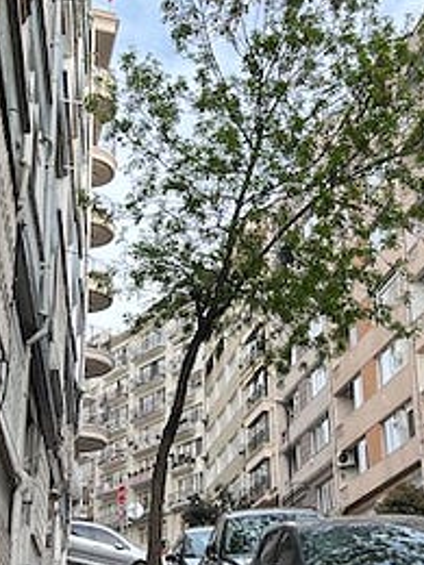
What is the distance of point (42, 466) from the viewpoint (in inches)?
786

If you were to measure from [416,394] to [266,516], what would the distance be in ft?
69.9

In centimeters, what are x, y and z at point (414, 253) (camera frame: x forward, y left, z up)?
(3762, -716, 103)

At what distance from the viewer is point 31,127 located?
1349 centimetres

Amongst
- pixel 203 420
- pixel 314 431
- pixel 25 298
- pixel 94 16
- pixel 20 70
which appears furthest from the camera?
pixel 203 420

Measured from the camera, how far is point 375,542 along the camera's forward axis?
9215 millimetres

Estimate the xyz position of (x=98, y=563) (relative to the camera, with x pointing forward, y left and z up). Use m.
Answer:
(33.09, 3.56, -8.88)

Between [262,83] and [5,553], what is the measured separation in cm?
691

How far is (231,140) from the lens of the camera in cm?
1401

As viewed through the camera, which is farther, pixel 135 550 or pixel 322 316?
pixel 135 550

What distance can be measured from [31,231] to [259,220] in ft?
10.0

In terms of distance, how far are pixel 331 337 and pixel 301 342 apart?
2.54ft

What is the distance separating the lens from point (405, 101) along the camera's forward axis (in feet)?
46.7

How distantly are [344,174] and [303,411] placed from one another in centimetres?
3728

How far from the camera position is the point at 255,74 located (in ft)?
46.3

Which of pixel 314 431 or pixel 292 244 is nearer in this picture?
pixel 292 244

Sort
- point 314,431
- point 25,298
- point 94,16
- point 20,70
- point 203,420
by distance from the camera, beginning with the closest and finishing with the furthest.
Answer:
point 20,70 < point 25,298 < point 94,16 < point 314,431 < point 203,420

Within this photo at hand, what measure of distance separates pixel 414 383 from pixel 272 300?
914 inches

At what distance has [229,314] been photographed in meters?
16.4

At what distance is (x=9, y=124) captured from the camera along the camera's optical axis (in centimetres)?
1135

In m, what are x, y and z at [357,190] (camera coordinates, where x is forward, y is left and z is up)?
(14.41, -1.97, 1.25)

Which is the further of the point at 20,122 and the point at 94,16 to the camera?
the point at 94,16

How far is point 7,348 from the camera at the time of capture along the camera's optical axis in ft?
39.1
